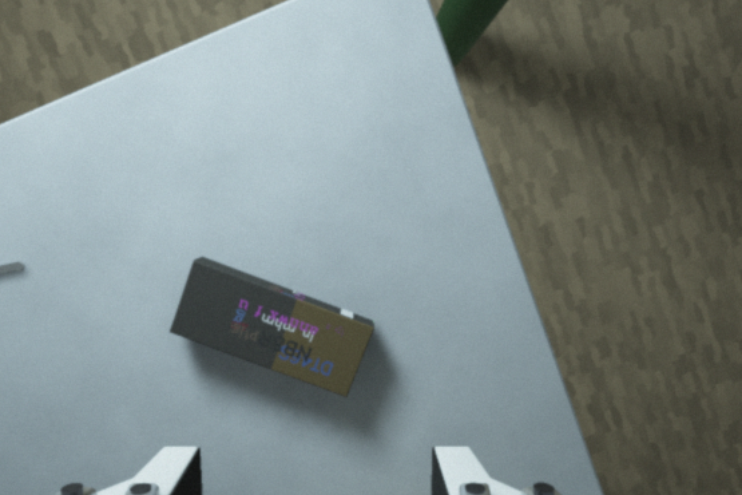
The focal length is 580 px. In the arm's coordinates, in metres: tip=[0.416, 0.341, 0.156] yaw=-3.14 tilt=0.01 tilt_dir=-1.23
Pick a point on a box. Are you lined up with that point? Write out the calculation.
Box: pixel (272, 325)
Spot straight below the gripper: (340, 306)
Offset right in the image ≈ -0.043 m
Offset up in the image ≈ -0.008 m
Image right, in the arm's axes = (cos(yaw), sin(yaw)) = (cos(-3.14), sin(-3.14)) = (-1.000, -0.002)
Image up, in the arm's axes = (-sin(yaw), cos(yaw)) = (0.002, -1.000)
Move = offset right · image right + offset up · image up = -0.043 · (-1.000, -0.002) + (-0.008) · (0.002, -1.000) = (0.043, 0.008) m
Target = tip + move = (0.416, 0.341) + (0.043, 0.008) = (0.459, 0.349) m
Length of the move = √(0.043² + 0.008²) = 0.044 m
Lined up (within 0.02 m)? 0.044 ≥ 0.02, so no
